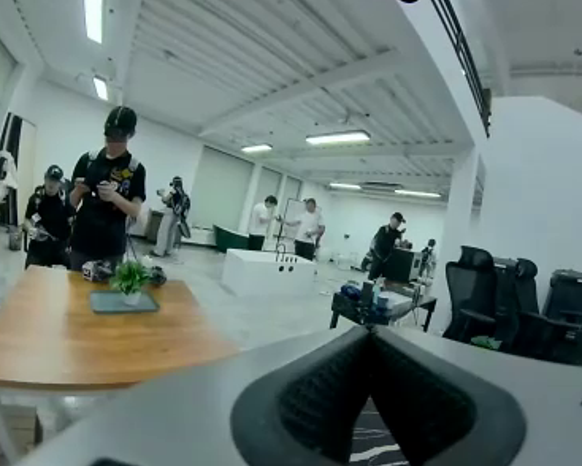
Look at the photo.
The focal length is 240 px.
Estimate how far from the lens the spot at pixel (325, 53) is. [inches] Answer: 74.7 inches.
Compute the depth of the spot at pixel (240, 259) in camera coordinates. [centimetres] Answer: 381.6 centimetres.
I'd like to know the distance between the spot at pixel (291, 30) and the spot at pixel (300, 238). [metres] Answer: 3.843 metres.
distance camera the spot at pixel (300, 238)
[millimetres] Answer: 5089 millimetres.
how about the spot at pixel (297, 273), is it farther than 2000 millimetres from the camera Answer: Yes.
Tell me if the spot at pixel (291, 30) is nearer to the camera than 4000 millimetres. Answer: Yes.
